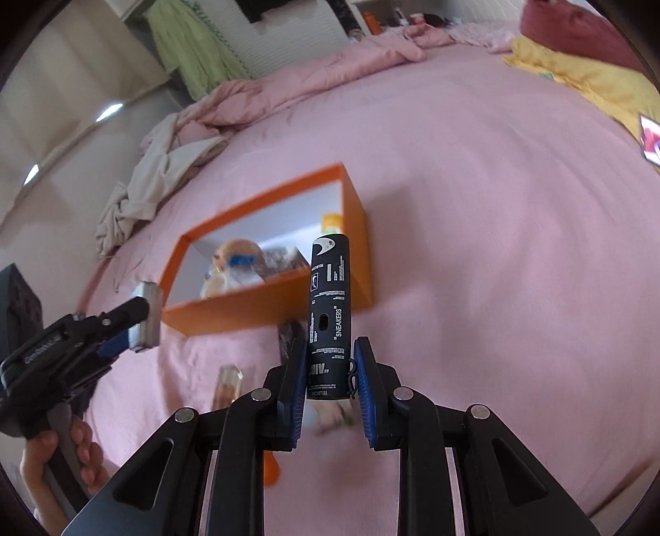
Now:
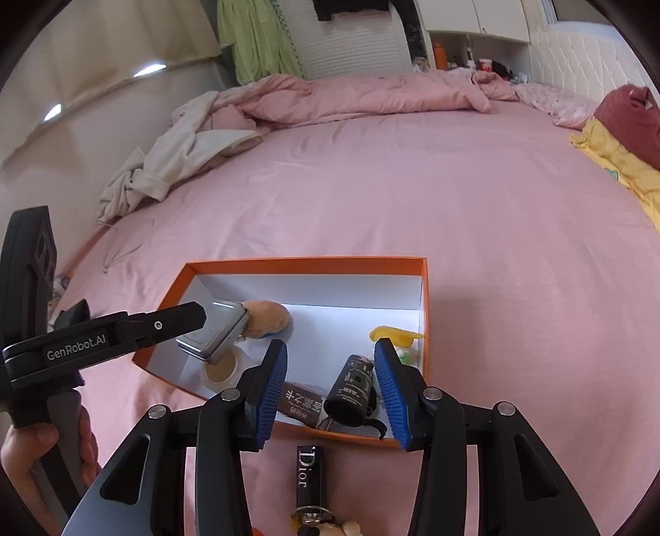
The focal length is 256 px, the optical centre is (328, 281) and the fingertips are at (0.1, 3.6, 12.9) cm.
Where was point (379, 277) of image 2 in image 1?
[311, 191]
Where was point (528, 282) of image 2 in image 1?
[453, 167]
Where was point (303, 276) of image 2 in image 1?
[262, 210]
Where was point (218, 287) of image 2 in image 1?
[207, 247]
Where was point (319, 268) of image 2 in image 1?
[272, 199]
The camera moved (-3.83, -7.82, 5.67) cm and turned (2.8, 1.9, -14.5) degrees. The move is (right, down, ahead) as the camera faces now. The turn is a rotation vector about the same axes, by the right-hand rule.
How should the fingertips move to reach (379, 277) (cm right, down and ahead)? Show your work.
In image 1: (311, 191)
Lens distortion: small
With the camera's turn undone = (311, 191) rotated by (-2.8, -1.9, 14.5) degrees = (324, 202)
Disparity in y = 202 - 277 = -75 px
Pixels from centre = 202 - 281 = -79 px
Depth = (focal length * move down - pixels from centre * move ahead) / disparity = (256 * (-7.82) - (-79) * 5.67) / (-75) = (-2001.92 - (-447.93)) / (-75) = -1553.99 / (-75) = 20.7 cm
Right of the camera = (x - centre x) * depth / focal length = (379 - 328) * 20.7 / 256 = 4.1 cm
Down from the camera = (y - centre y) * depth / focal length = (277 - 281) * 20.7 / 256 = -0.3 cm
From the fingertips = (right, down, depth) - fingertips = (4.1, -0.3, 20.7) - (0.1, 3.6, 12.9) = (4.0, -3.9, 7.8) cm
Between the fingers? no
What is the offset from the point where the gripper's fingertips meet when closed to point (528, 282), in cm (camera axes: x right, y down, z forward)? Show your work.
In image 1: (453, 167)
Lens distortion: too large to triangulate
Estimated depth ~ 19.3 cm
Right of the camera ~ 19.5 cm
Down from the camera ~ 0.1 cm
From the fingertips = (right, down, depth) - fingertips = (19.5, 0.1, 19.3) - (0.1, 3.6, 12.9) = (19.4, -3.5, 6.4) cm
Between the fingers? no
